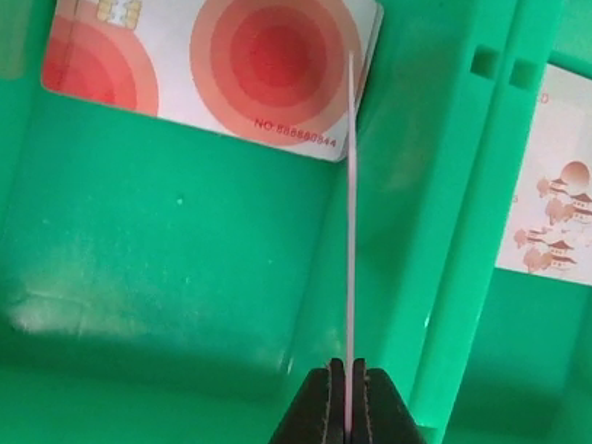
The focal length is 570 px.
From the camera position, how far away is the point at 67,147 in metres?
0.184

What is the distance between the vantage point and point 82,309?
7.56 inches

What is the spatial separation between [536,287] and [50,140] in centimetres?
18.4

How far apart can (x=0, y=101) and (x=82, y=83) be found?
0.021 meters

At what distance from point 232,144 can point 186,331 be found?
0.213 feet

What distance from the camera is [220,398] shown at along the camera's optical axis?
20.4 cm

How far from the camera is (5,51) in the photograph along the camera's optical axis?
14.6 centimetres

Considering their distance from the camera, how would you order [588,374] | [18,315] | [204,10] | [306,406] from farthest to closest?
[588,374], [18,315], [204,10], [306,406]

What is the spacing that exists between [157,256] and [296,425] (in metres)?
0.131

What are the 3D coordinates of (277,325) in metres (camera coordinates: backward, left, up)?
(-0.205, 0.006, -0.036)

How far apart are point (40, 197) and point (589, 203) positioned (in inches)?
7.38

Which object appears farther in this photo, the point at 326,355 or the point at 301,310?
the point at 301,310

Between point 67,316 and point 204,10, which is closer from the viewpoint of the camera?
point 204,10

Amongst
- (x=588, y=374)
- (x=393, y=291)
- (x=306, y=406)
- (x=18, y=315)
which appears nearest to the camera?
(x=306, y=406)

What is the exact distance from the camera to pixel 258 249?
7.84 inches

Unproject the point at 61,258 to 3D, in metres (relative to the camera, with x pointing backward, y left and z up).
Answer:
(-0.188, 0.074, -0.011)

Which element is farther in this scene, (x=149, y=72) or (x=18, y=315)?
(x=18, y=315)

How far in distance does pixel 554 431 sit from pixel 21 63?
23.6 centimetres

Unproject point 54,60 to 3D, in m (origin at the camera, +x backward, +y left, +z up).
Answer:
(-0.161, 0.066, 0.045)

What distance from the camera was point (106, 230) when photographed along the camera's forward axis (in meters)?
0.189

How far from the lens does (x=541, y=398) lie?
9.11 inches

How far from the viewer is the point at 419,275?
0.131 metres

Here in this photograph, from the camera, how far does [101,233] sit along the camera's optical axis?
189 mm
